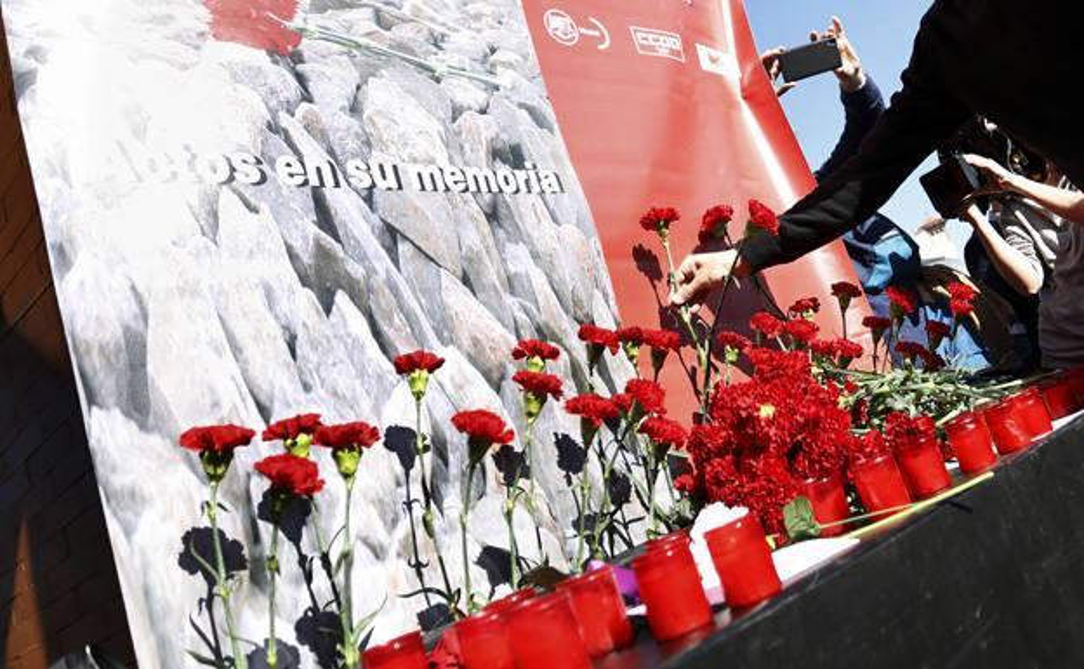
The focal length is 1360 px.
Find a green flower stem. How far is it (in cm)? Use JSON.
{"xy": [428, 494], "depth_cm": 160.0}
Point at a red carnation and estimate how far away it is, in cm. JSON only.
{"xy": [216, 438], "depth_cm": 131.3}
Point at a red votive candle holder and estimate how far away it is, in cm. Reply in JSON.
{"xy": [671, 591], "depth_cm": 121.3}
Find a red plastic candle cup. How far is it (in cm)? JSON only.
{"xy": [744, 562], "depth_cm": 123.2}
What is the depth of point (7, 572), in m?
1.697
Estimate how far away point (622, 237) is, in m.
2.141
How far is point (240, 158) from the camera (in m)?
1.609
